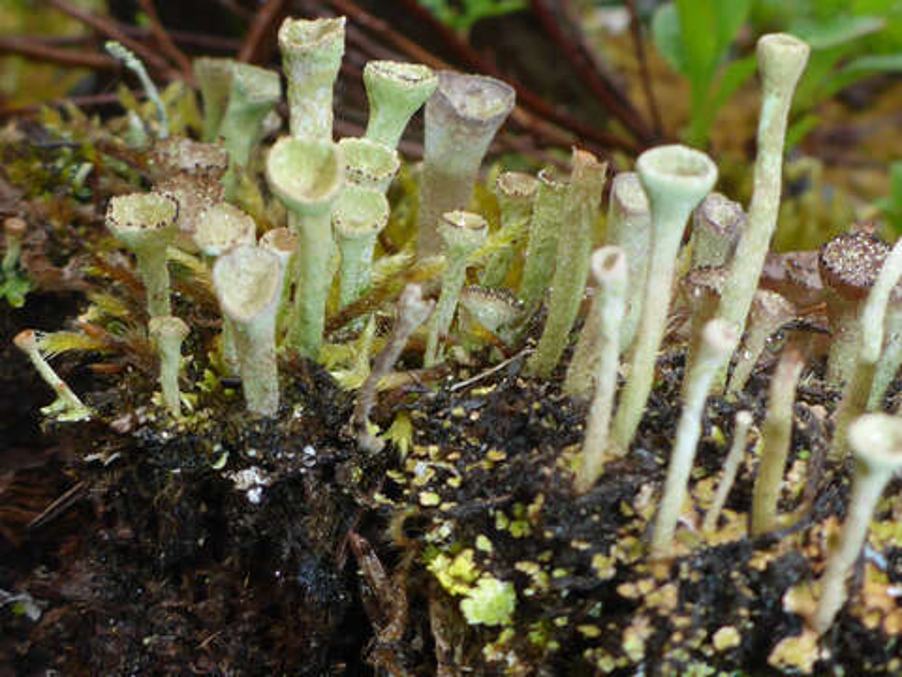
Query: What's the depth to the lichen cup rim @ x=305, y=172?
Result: about 0.110 metres
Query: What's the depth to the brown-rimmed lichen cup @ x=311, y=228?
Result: about 0.114 metres
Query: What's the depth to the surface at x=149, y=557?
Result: about 0.128 metres
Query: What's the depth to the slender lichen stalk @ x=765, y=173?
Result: about 0.113 metres
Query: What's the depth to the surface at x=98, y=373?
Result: about 0.131 metres
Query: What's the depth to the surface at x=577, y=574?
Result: about 0.112 metres
